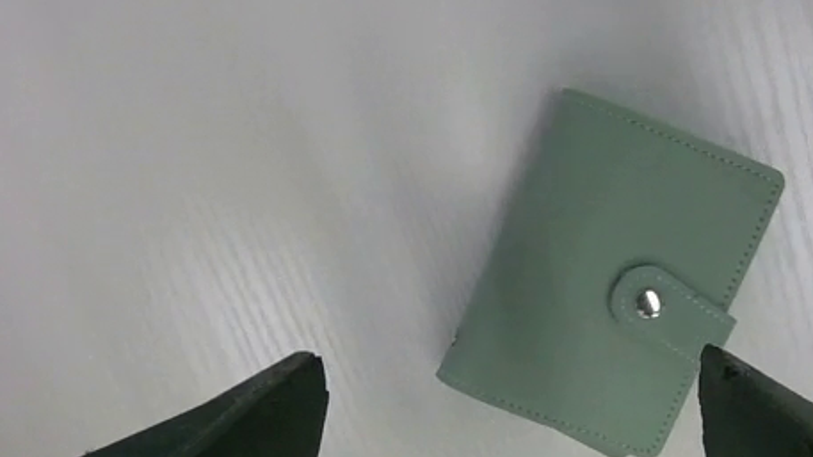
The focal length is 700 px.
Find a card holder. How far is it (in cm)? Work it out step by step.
Location: (611, 278)
Endpoints: (553, 428), (675, 128)
Span in the image = √((675 − 553)² + (428 − 128)²) = 324 px
True span ≈ 10.4 cm
Distance from the camera = focal length × true span ÷ span in the image = 700 × 10.4 ÷ 324 = 22.5 cm
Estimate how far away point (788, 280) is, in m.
0.23
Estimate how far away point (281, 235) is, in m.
0.24
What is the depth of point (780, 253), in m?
0.23
